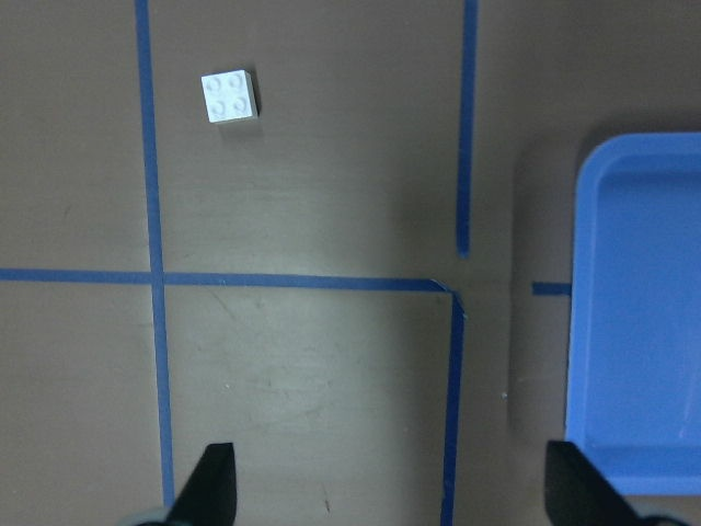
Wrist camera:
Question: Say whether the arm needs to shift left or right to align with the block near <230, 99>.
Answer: left

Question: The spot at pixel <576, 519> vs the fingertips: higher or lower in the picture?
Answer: lower

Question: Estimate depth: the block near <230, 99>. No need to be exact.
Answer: 317 mm

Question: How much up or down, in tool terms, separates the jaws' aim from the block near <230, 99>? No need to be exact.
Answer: up: 144 mm

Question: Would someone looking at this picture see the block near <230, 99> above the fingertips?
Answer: yes

